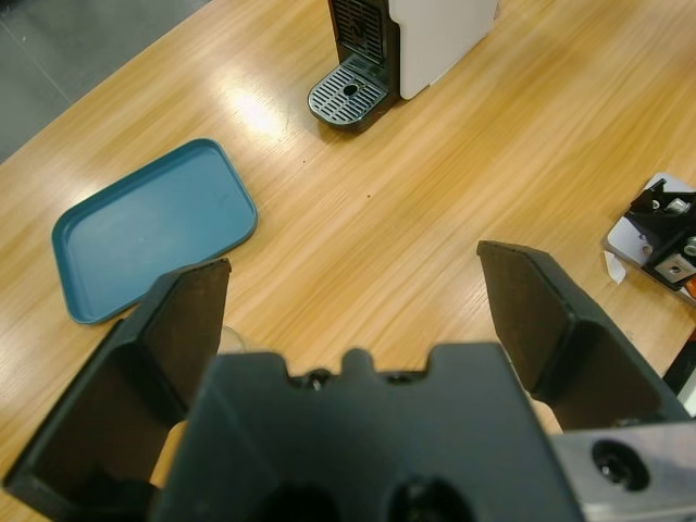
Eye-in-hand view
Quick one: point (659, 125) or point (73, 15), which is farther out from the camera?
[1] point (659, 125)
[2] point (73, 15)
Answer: [2]
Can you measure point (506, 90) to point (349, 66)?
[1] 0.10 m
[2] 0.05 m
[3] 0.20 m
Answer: [3]
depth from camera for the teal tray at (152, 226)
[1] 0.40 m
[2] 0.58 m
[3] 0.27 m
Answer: [1]
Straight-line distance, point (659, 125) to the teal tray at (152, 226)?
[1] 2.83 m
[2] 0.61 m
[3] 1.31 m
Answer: [2]
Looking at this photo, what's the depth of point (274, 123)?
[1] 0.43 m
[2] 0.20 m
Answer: [1]
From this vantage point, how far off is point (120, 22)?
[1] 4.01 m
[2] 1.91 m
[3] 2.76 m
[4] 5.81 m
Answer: [2]
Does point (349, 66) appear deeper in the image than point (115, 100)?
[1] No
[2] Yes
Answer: [1]
